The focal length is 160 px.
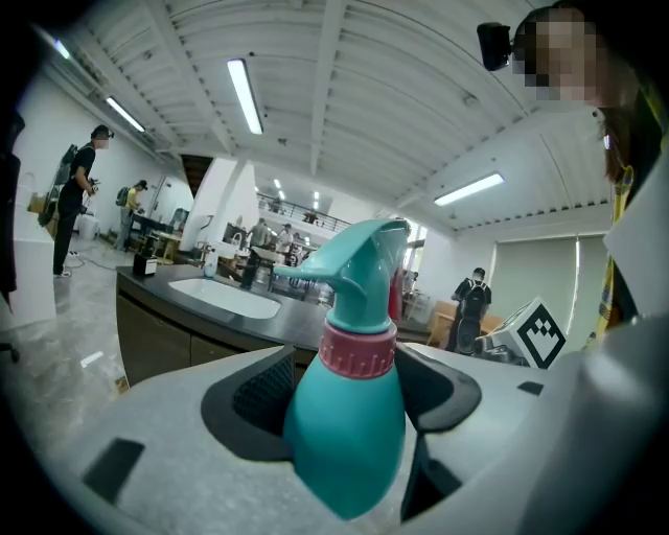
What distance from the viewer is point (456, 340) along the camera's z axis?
169.3 cm

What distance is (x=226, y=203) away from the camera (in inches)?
101.64

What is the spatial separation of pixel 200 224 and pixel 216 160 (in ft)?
5.048

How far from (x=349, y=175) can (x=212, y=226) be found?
9.453 feet

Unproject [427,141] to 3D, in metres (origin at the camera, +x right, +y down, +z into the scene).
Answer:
(1.136, -1.608, 1.545)

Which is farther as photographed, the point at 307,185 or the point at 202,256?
the point at 307,185

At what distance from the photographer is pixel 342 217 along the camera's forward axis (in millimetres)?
4280

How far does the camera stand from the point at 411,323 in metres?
3.632

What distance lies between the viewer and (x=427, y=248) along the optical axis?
4360 mm

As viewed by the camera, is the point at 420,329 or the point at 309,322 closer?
the point at 309,322

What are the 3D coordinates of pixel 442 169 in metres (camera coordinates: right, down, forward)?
(1.561, -1.457, 1.887)

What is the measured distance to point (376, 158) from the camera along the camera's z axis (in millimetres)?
2207

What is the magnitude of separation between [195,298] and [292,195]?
174.07 inches

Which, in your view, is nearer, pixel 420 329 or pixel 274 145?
pixel 274 145

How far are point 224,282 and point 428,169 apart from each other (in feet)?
9.414

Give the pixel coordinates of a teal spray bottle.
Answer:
[351, 418]

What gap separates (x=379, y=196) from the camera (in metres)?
3.172

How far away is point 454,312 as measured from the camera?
3.078m
